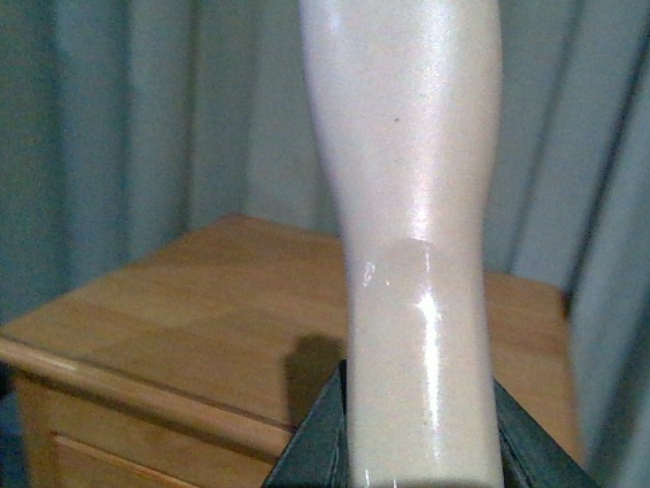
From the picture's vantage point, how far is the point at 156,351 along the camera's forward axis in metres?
0.456

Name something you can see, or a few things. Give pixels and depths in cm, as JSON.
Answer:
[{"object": "glossy cream brush handle", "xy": [404, 137], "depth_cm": 8.8}]

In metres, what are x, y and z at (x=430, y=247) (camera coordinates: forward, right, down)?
(0.083, 0.017, 0.001)

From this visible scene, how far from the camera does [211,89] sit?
2.474 feet

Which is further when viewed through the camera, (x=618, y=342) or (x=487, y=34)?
(x=618, y=342)

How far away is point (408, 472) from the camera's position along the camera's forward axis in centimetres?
7.1

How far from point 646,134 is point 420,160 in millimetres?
599

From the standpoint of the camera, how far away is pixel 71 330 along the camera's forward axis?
0.476m

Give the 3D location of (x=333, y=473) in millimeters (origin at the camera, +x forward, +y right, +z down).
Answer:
(70, 1, 31)

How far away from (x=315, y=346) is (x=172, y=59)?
1.461 feet

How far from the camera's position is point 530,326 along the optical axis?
0.554m

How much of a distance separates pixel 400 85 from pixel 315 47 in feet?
0.060

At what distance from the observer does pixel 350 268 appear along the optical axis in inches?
3.46

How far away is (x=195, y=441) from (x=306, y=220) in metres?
0.398

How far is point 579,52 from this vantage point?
600mm

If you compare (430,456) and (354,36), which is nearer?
(430,456)

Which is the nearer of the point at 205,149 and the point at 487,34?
the point at 487,34

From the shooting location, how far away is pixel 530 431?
0.251 feet
